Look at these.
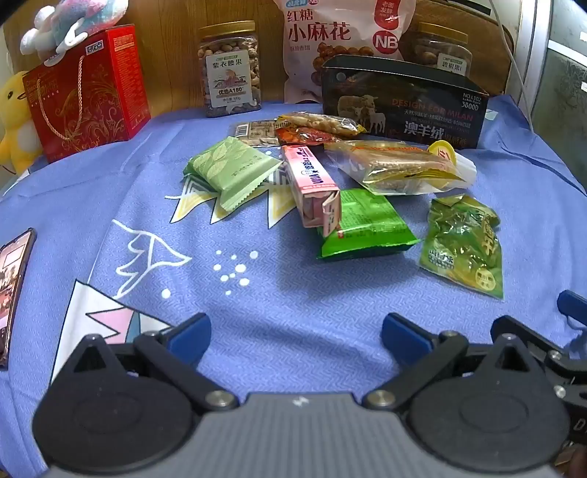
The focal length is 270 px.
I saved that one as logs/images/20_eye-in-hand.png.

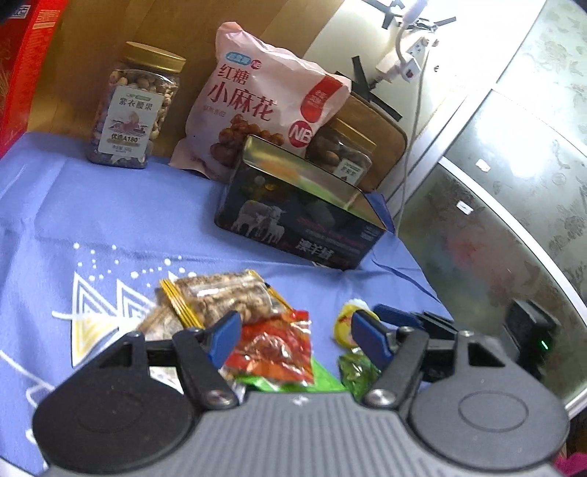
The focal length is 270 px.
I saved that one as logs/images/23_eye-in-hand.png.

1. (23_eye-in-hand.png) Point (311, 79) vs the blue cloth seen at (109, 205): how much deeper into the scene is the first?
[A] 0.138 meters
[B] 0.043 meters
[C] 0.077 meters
A
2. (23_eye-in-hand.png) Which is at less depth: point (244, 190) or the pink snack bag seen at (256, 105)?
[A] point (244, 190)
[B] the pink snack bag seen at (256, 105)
A
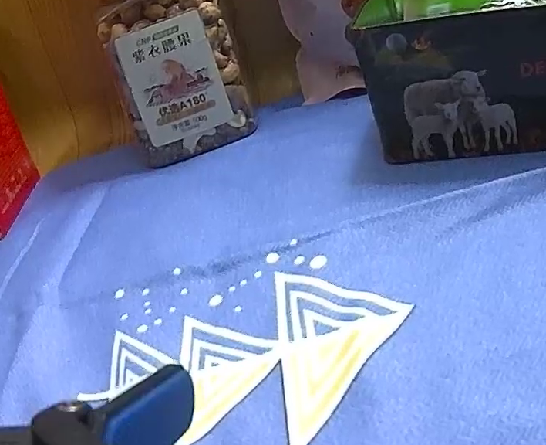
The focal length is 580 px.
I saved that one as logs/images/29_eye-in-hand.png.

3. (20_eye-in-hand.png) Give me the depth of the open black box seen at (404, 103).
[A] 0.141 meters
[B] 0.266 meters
B
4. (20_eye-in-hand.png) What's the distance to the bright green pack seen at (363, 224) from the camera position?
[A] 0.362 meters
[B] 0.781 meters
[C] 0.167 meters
C
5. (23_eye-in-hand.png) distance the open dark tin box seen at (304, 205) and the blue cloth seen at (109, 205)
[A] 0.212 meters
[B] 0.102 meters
A
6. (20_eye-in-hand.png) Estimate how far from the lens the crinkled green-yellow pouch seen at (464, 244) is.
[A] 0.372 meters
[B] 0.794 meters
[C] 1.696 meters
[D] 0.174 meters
D
